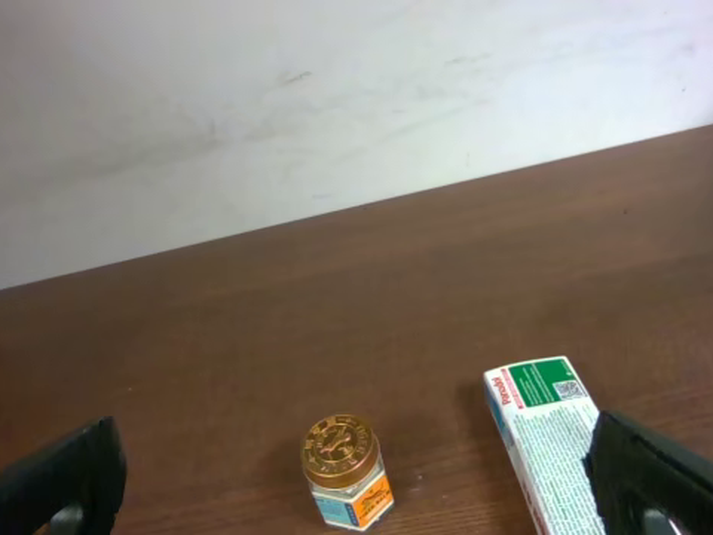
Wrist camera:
L/R of the box at (539, 400) w.r.t. gripper: Right.
the box at (539, 400) forward offset from fingertips along the gripper's pointing direction: 137mm.
wrist cam up-down from the tool axis to the gold lid at (340, 445): 112mm down.
end effector to the gold lid at (340, 445) axial: 107mm.
the gold lid at (340, 445) lateral position vs fingertips: 10mm left.
